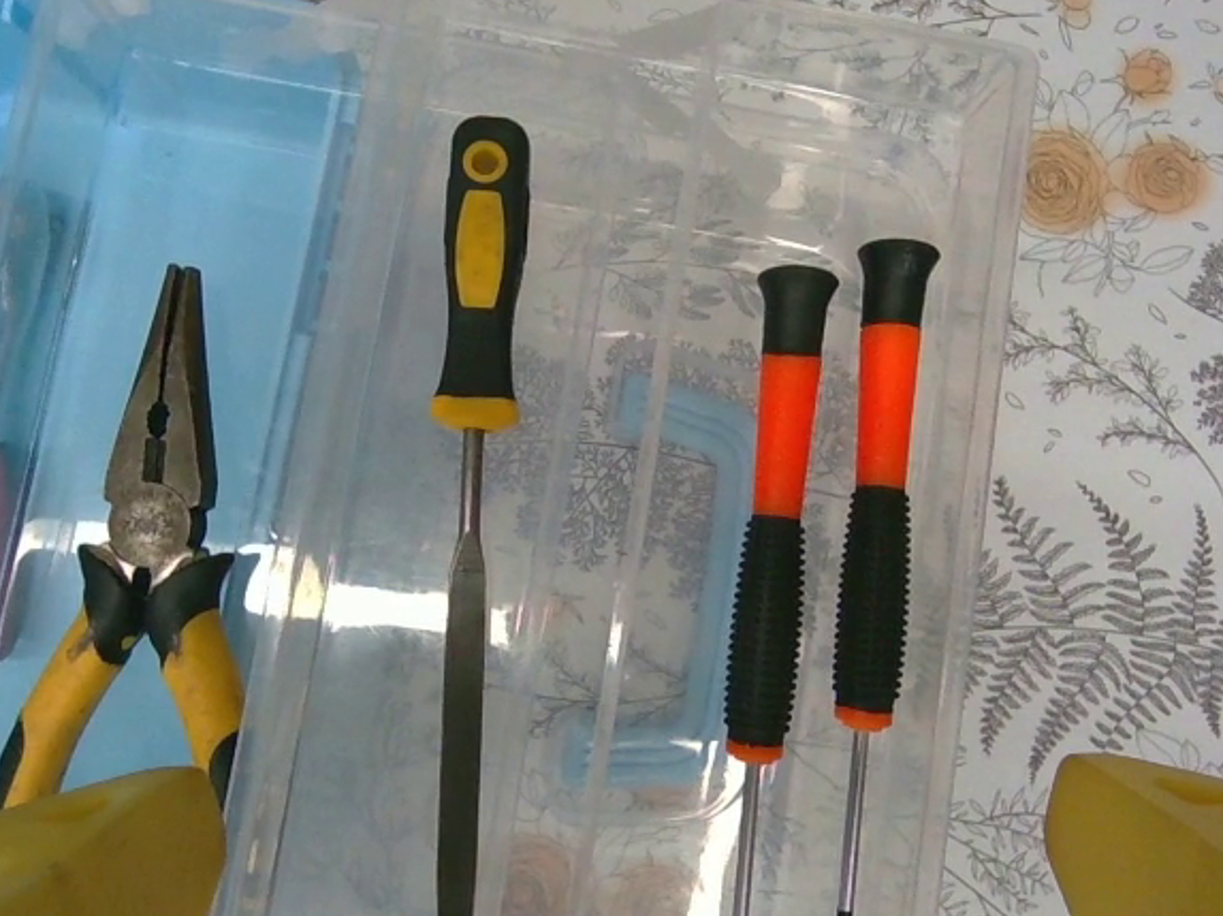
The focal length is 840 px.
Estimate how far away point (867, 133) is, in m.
0.293
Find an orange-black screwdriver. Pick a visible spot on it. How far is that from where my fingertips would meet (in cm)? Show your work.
Where the fingertips would meet: at (635, 801), depth ≈ 9.3 cm
Orange-black screwdriver: at (897, 265), depth ≈ 16.1 cm
Forward = object depth - fingertip depth = 16.1 - 9.3 = 6.8 cm
Right of the fingertips ≈ 5.2 cm
Down from the fingertips ≈ -7.8 cm
Straight-line distance = √(forward² + right² + down²) = √(6.8² + 5.2² + (-7.8)²) = 11.6 cm
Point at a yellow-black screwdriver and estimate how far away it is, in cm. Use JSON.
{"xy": [474, 404], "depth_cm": 15.6}
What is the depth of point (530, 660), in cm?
27.0
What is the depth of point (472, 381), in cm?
15.6
